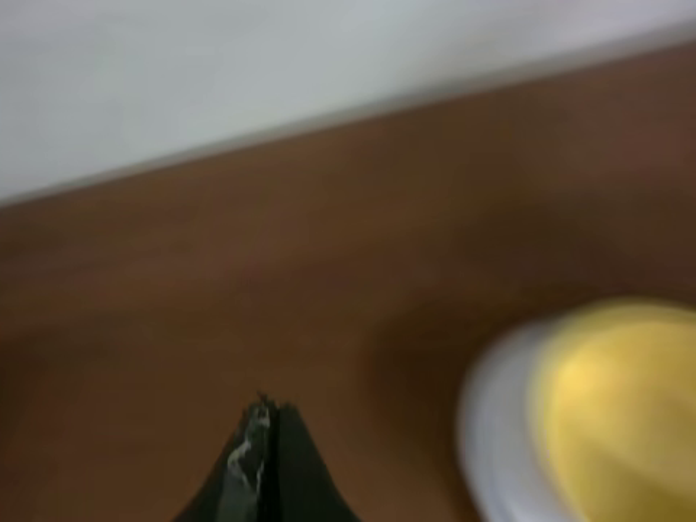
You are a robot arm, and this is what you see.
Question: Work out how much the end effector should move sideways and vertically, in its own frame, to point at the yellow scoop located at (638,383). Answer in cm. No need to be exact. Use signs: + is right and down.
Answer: (19, 9)

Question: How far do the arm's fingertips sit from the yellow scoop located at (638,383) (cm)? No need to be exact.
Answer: 24

